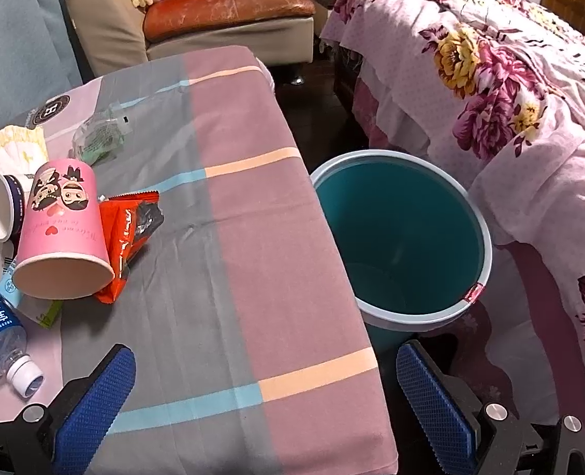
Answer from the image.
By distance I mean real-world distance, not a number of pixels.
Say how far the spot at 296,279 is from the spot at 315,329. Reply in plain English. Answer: In the real scene, the spot at 296,279 and the spot at 315,329 are separated by 4.2 cm, point to point.
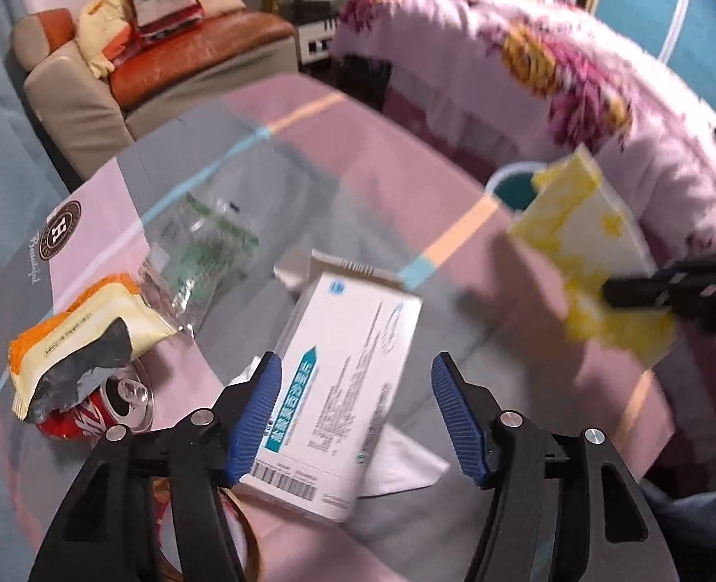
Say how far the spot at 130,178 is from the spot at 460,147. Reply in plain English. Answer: In the real scene, the spot at 130,178 and the spot at 460,147 are separated by 55.7 cm, point to point.
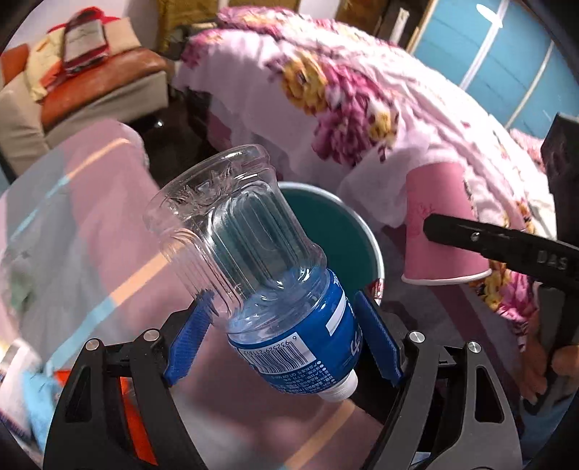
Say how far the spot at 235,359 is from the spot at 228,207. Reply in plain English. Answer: In the real scene, the spot at 235,359 and the spot at 228,207 are separated by 12.7 cm, point to point.
